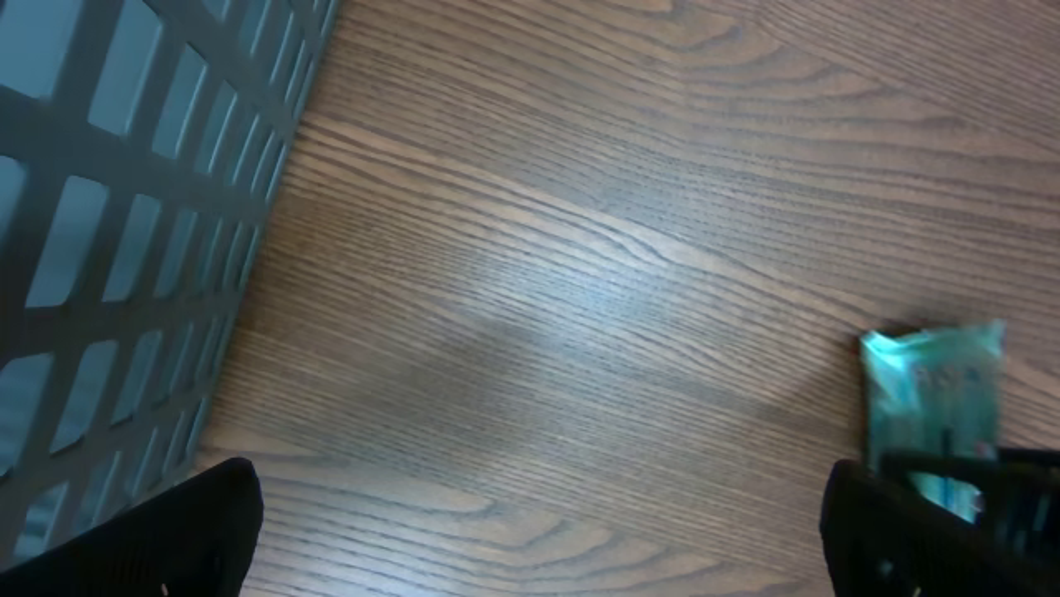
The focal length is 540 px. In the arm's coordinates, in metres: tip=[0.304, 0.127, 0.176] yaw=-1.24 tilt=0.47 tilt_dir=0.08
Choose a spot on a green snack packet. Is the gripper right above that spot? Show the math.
Green snack packet: pixel (933, 370)
Spot straight below the gripper: (487, 363)
Gap right in the image ≈ 0.234 m
Gap up in the image ≈ -0.003 m
Image right, in the arm's axes = (cos(yaw), sin(yaw)) = (cos(-1.24), sin(-1.24)) = (0.325, -0.946)
Image up, in the arm's axes = (-sin(yaw), cos(yaw)) = (0.946, 0.325)
Move = gap right × image right + gap up × image up = 0.234 × (0.325, -0.946) + (-0.003) × (0.946, 0.325) = (0.073, -0.222) m
New position = tip + move = (0.304, 0.127) + (0.073, -0.222) = (0.377, -0.095) m
Distance to move = √(0.073² + (-0.222)²) = 0.234 m
Lined up (within 0.02 m)? 0.234 ≥ 0.02, so no
